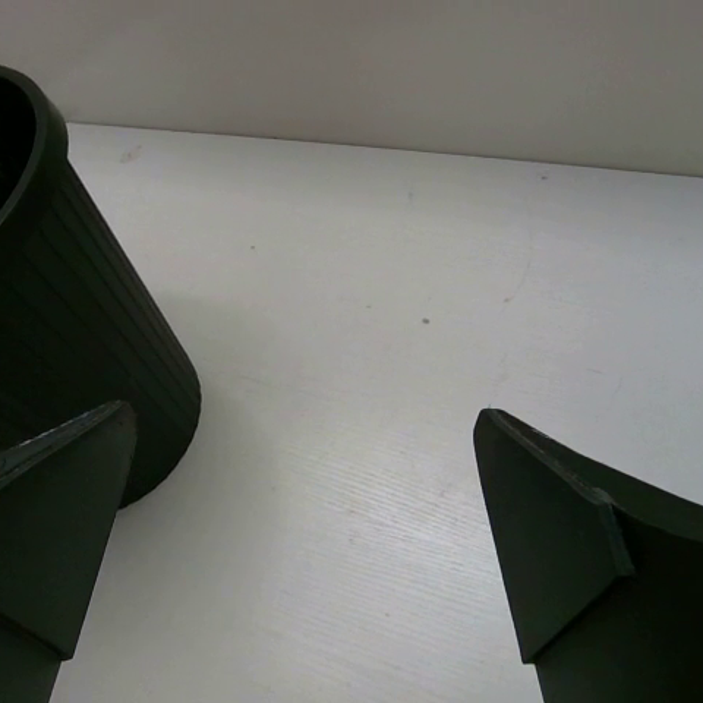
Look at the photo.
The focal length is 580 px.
Hey, is the bin at pixel (49, 293) within 0.48 m of your fingertips right now? (Y/N)
Y
